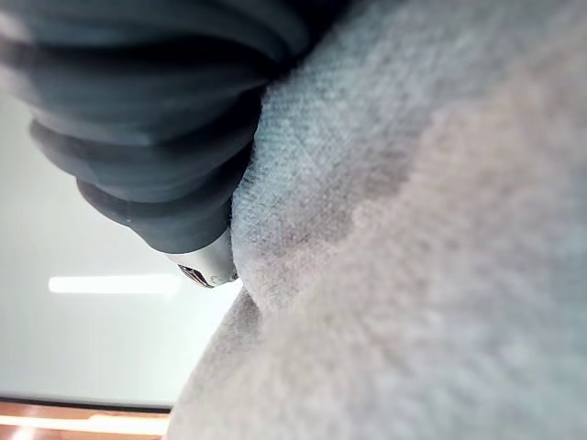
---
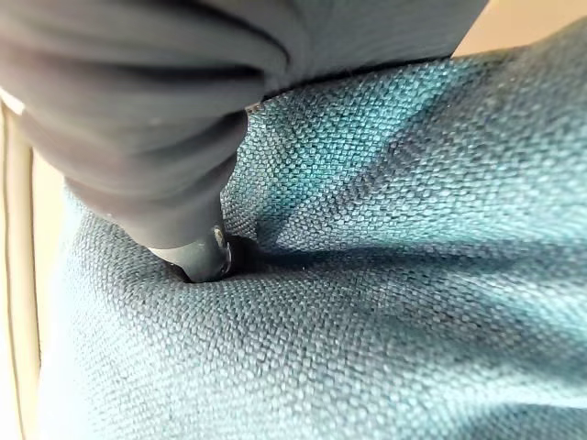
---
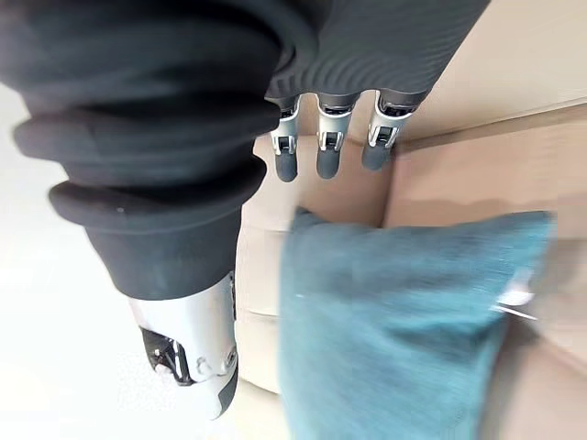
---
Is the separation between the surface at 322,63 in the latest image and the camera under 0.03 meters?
no
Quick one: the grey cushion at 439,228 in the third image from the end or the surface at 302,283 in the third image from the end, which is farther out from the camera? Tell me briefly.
That's the surface at 302,283 in the third image from the end.
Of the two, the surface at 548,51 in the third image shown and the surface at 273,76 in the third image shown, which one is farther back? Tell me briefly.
The surface at 548,51 in the third image shown is further away.
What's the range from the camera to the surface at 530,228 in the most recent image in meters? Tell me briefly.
It's 0.179 meters away.
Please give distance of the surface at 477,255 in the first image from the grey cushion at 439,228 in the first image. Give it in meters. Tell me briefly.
Straight line: 0.007 meters.
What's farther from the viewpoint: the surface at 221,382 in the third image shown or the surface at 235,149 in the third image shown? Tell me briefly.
The surface at 221,382 in the third image shown sits farther back.
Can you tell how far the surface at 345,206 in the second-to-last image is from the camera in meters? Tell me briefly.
About 0.071 meters from the camera.
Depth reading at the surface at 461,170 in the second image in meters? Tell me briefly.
The surface at 461,170 in the second image sits about 0.063 meters away.
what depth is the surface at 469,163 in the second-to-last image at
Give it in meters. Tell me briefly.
Roughly 0.062 meters from the viewpoint.
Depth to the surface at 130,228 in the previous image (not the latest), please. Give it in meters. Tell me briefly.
Approximately 0.056 meters.
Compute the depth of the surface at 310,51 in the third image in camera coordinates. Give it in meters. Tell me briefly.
Maybe 0.067 meters.
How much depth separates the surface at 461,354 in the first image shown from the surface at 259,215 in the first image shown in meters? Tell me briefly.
It's 0.027 meters deeper.
